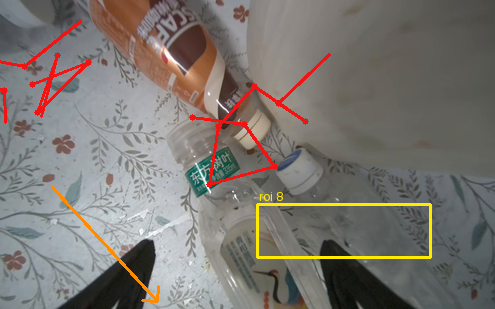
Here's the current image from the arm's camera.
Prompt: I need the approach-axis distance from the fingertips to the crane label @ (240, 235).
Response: 1.0 centimetres

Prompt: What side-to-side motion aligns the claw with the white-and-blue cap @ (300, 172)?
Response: 4.6 centimetres right

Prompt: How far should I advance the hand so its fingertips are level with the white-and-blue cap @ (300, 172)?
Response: 4.2 centimetres

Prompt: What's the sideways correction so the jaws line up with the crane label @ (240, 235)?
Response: 0.3 centimetres right

